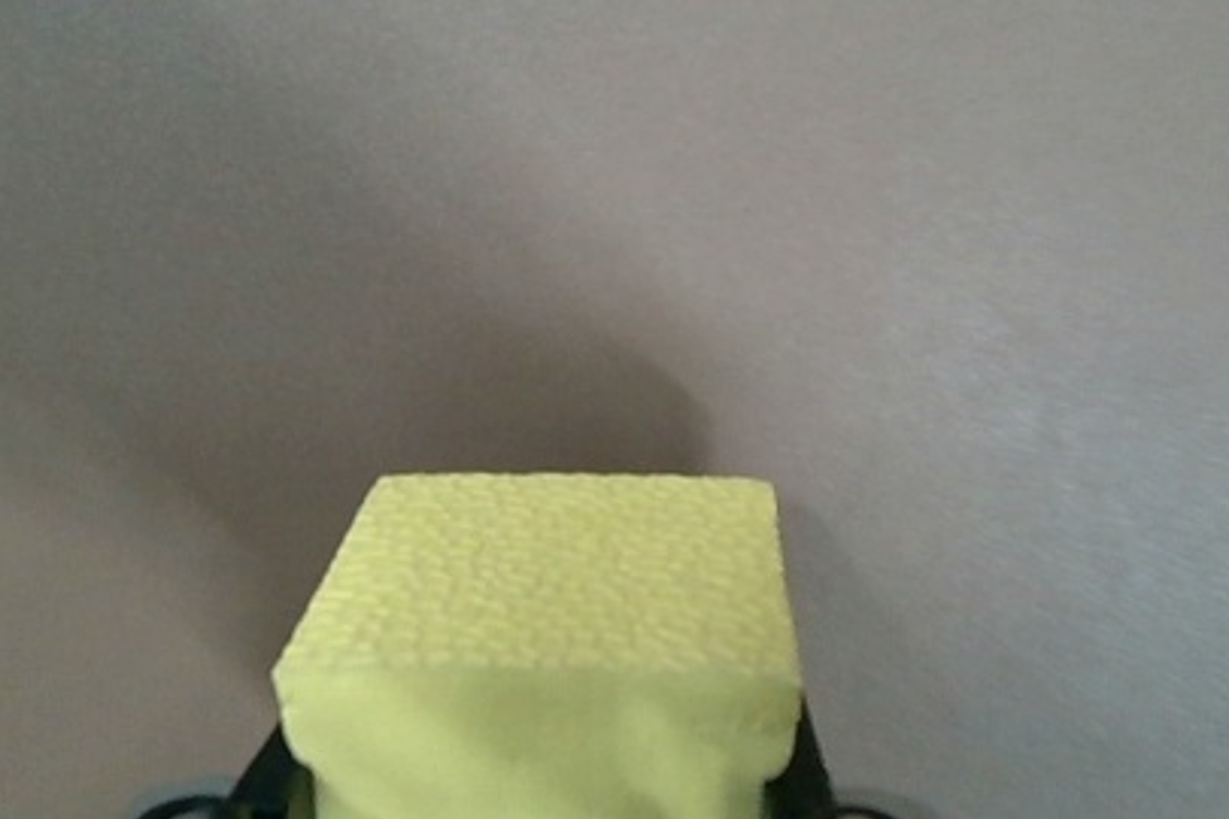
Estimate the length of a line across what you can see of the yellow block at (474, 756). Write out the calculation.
Physical size ~ 5.4 cm
Opposite edges: (298, 756), (787, 756)
Size in pixels = 787 - 298 = 489 px
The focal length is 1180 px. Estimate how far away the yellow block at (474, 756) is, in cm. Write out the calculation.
Distance = focal length * physical size / size in pixels = 1180 * 5.4 / 489 = 13.0 cm
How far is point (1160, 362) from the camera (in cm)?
19.2
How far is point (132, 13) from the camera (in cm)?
18.7
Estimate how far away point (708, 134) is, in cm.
18.7
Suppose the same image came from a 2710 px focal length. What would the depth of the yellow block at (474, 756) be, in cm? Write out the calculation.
Distance = focal length * physical size / size in pixels = 2710 * 5.4 / 489 = 29.9 cm
